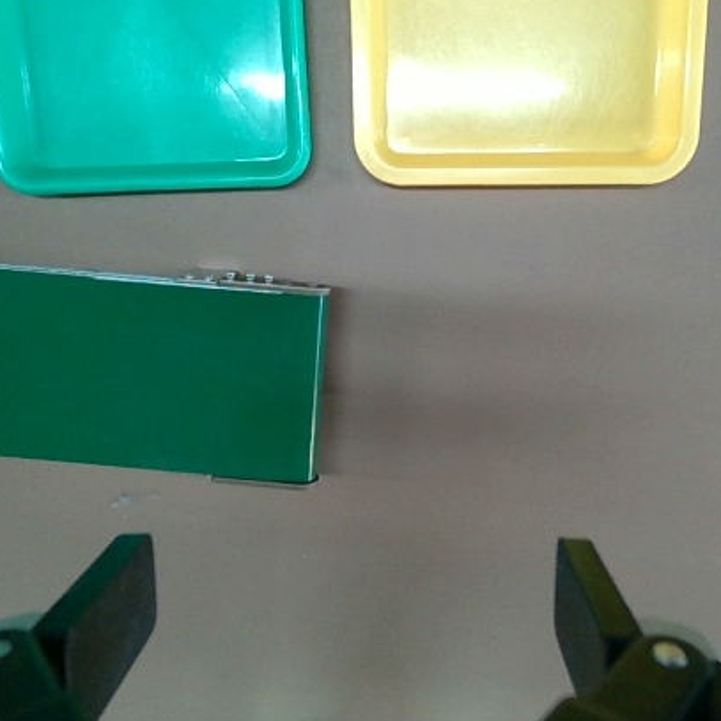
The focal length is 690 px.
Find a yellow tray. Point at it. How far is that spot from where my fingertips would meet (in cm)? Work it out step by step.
Where the fingertips would meet: at (361, 555), depth ≈ 16.4 cm
Yellow tray: at (530, 11), depth ≈ 53.1 cm
Ahead = object depth - fingertip depth = 53.1 - 16.4 = 36.7 cm
Right of the fingertips ≈ 10.7 cm
Down from the fingertips ≈ -28.9 cm
Total distance = √(ahead² + right² + down²) = √(36.7² + 10.7² + (-28.9)²) = 47.9 cm
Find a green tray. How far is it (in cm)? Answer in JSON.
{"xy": [137, 0], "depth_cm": 53.4}
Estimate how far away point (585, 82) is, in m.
0.541
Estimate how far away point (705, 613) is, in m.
0.623
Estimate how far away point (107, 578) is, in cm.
12.8
